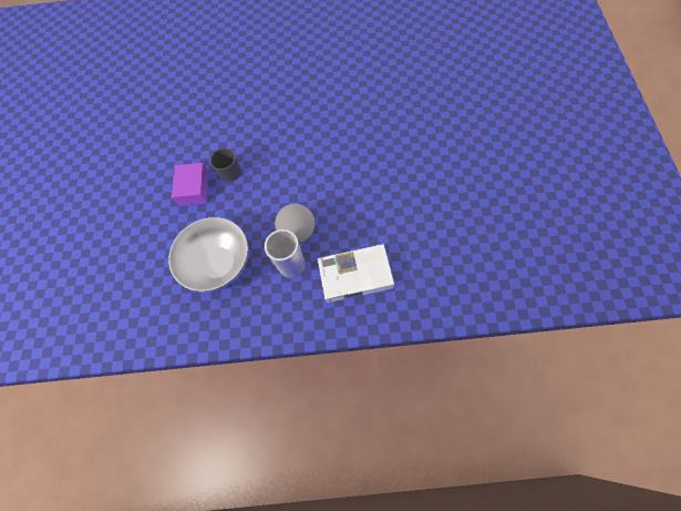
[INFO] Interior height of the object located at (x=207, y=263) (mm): 42
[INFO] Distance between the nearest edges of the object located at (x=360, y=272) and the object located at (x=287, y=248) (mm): 24
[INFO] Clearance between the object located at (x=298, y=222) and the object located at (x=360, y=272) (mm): 40
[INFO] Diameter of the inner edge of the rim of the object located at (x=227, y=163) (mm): 44
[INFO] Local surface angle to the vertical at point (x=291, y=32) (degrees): 90
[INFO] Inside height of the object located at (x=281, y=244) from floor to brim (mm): 85
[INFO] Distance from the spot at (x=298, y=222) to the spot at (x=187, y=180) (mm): 241
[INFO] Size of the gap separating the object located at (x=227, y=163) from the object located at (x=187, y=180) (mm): 19
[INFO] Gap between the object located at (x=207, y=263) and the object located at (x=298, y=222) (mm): 52
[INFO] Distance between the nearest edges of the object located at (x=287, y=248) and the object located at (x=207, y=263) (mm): 41
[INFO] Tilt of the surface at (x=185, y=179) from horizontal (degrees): 0
